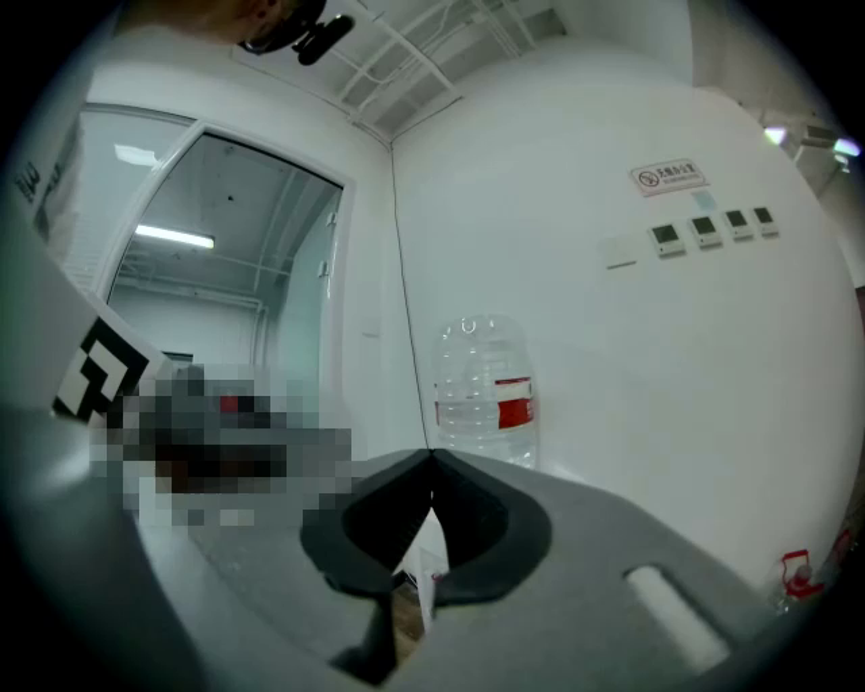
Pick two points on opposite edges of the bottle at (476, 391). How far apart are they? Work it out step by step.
Physical span ≈ 23.0 cm
Edges: (437, 393), (533, 390)
Span in the image = √((533 − 437)² + (393 − 390)²) = 96 px
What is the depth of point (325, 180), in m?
0.980
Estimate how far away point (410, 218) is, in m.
0.995
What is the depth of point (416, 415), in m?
0.830
